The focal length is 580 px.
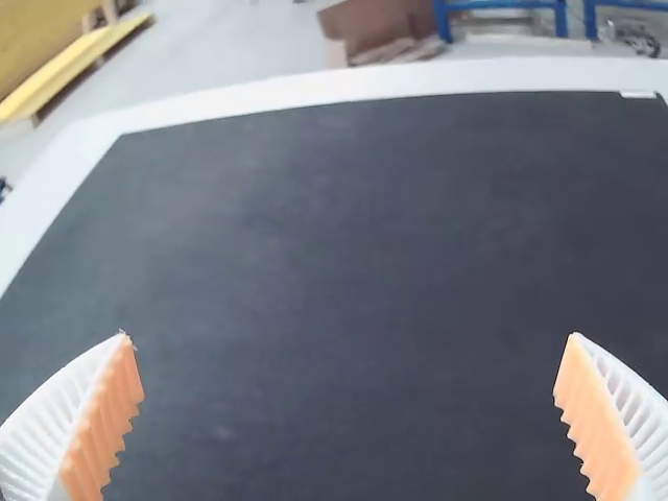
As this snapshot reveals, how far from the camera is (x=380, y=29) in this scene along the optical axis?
118.82 inches

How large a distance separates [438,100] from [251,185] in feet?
1.074

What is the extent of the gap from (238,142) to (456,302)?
0.506 meters

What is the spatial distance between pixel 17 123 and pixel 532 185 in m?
4.520

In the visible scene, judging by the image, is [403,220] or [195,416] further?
[403,220]

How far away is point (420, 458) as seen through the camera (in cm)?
43.3

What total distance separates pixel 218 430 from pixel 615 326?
14.97 inches

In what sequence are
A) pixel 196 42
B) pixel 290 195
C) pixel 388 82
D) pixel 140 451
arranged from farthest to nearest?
pixel 196 42 > pixel 388 82 > pixel 290 195 > pixel 140 451

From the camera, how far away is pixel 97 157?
102.3 centimetres

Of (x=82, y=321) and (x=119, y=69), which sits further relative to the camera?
(x=119, y=69)

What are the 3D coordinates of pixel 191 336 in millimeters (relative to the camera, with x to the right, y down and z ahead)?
(-160, 78, 593)

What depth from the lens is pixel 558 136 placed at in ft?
2.413

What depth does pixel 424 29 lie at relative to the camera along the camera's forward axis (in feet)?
10.399

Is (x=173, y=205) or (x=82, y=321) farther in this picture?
(x=173, y=205)

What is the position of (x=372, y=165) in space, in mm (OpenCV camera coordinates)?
(41, -131, 767)

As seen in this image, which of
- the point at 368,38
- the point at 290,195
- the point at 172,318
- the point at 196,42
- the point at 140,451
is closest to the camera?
the point at 140,451

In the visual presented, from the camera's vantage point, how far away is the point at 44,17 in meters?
4.343

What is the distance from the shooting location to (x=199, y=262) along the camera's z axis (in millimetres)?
686

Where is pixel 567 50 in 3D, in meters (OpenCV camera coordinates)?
(1.310, -1.237, 2.892)

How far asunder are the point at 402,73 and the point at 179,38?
4167 mm

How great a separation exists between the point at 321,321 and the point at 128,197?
45.6 centimetres

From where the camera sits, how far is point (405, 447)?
1.457ft

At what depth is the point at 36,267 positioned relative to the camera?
2.533 ft
